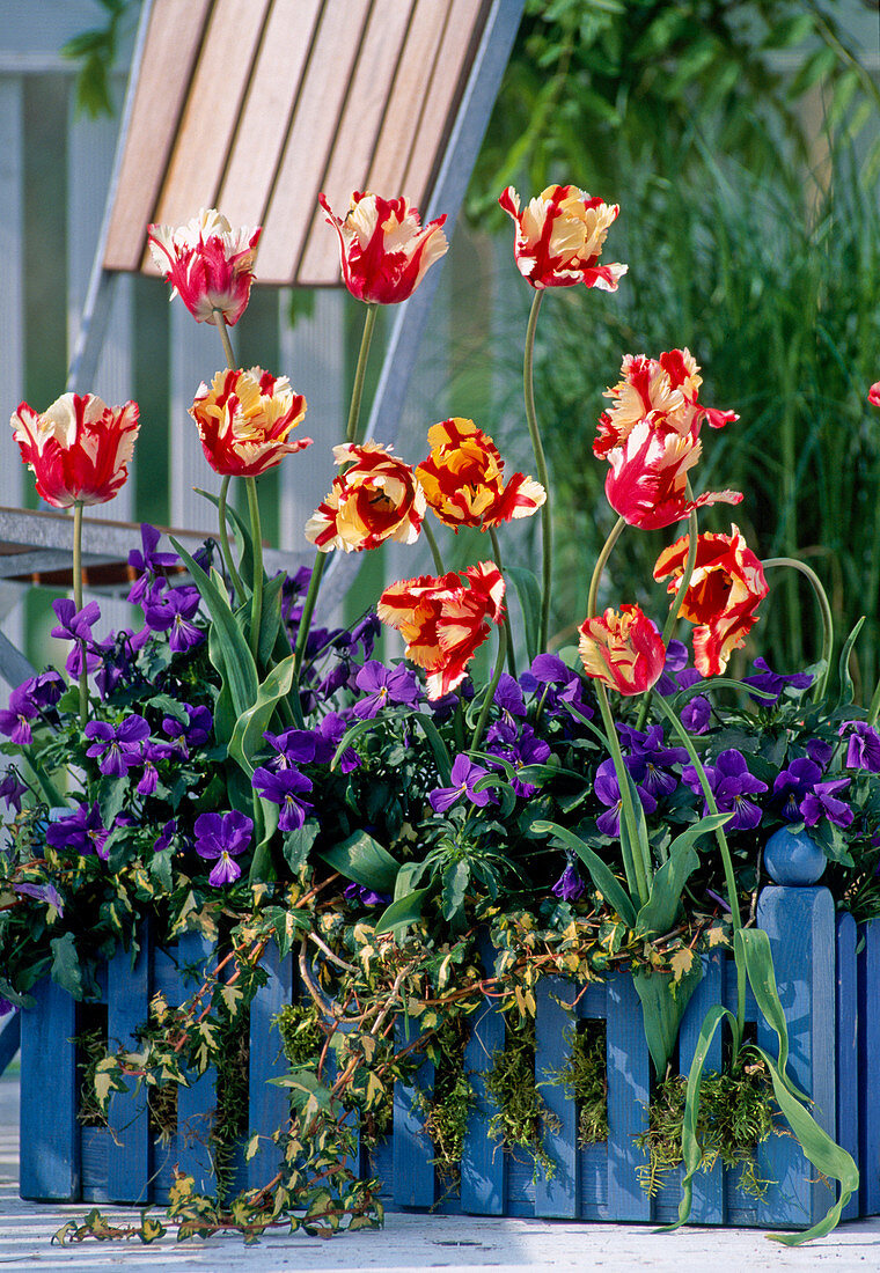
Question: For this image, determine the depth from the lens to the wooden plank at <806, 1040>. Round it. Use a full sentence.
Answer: The camera is separated from the wooden plank at <806, 1040> by 108 cm.

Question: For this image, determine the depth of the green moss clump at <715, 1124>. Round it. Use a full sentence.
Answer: The camera is separated from the green moss clump at <715, 1124> by 109 cm.

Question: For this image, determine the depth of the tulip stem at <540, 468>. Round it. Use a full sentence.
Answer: The camera is separated from the tulip stem at <540, 468> by 114 cm.

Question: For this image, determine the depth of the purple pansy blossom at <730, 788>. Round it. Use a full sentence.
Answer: The camera is separated from the purple pansy blossom at <730, 788> by 111 cm.

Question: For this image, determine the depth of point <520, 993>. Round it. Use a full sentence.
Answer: The camera is separated from point <520, 993> by 110 cm.

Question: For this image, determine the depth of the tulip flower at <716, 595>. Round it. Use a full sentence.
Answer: The camera is separated from the tulip flower at <716, 595> by 115 cm.

